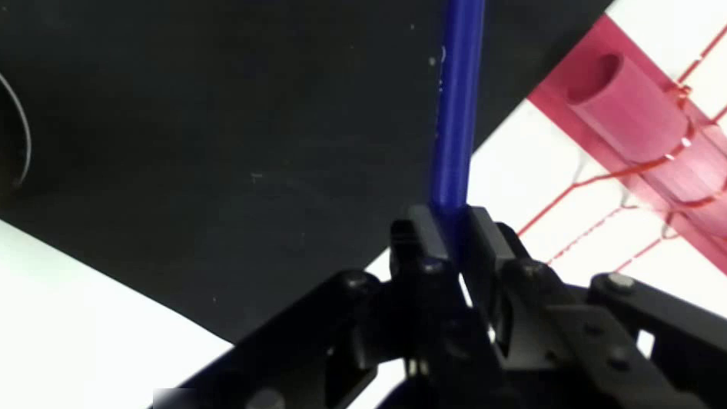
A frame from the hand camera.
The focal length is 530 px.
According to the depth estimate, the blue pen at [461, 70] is 156 millimeters from the camera.
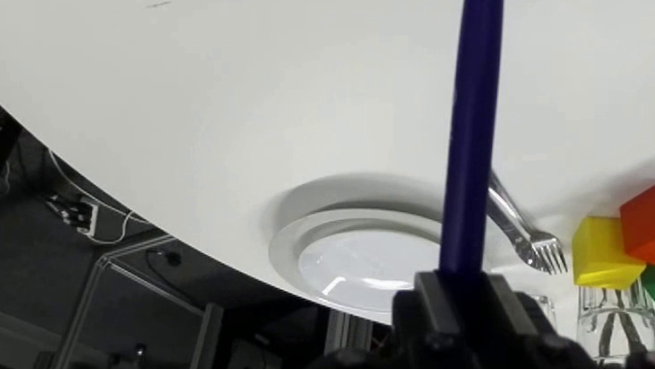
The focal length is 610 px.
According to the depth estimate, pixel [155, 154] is 589 millimeters from the camera.
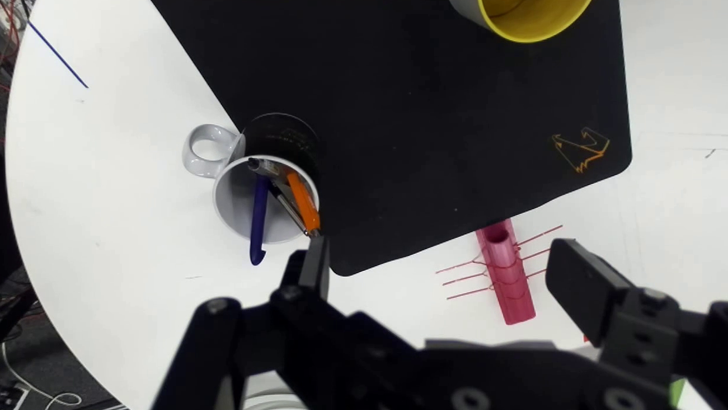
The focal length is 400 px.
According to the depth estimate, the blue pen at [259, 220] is 349 millimeters from the camera.
